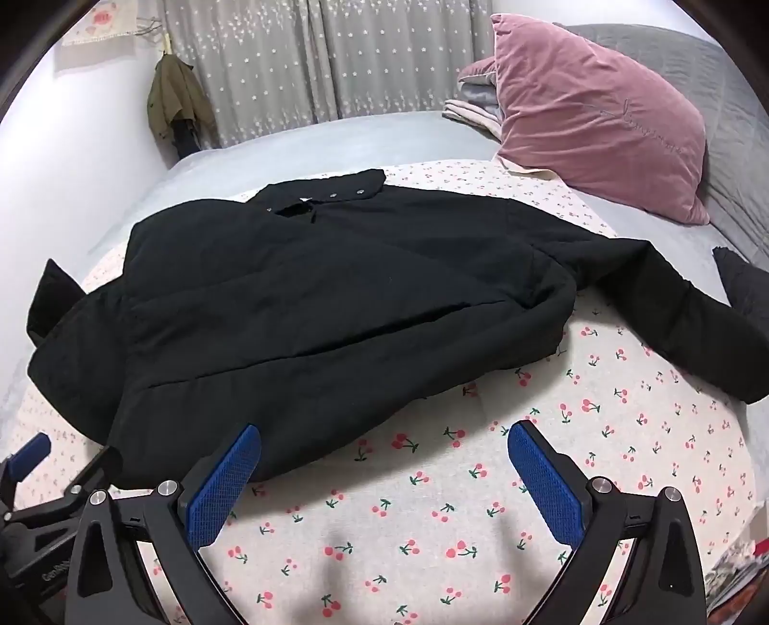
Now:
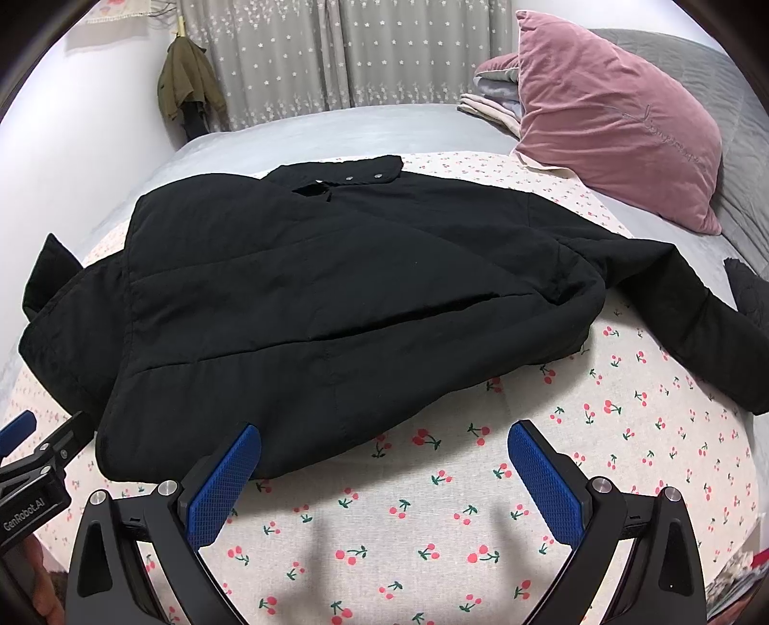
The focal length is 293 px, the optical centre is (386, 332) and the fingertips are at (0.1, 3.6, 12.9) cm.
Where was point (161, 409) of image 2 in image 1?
[164, 422]
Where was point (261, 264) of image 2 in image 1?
[250, 286]
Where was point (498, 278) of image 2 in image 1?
[470, 287]
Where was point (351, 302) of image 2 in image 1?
[331, 319]
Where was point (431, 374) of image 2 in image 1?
[406, 382]
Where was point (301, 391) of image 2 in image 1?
[288, 402]
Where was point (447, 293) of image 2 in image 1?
[420, 306]
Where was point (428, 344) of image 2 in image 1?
[403, 355]
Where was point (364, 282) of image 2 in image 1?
[344, 299]
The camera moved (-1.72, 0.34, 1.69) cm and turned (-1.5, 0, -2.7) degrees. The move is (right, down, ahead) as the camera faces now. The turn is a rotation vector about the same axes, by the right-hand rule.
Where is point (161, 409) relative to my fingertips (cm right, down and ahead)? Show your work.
In image 1: (164, 422)
Lens distortion: too large to triangulate
Estimated depth ~ 15.2 cm
Right of the camera ~ -15.5 cm
Down from the camera ~ 5.3 cm
Offset = (right, down, depth) - fingertips = (-15.5, 5.3, 15.2) - (0.1, 3.6, 12.9) = (-15.6, 1.7, 2.3) cm
Between the fingers? no
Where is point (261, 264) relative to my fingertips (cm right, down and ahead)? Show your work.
In image 1: (250, 286)
Lens distortion: too large to triangulate
Estimated depth ~ 22.3 cm
Right of the camera ~ -10.4 cm
Down from the camera ~ -5.6 cm
Offset = (right, down, depth) - fingertips = (-10.4, -5.6, 22.3) - (0.1, 3.6, 12.9) = (-10.5, -9.2, 9.4) cm
Between the fingers? no
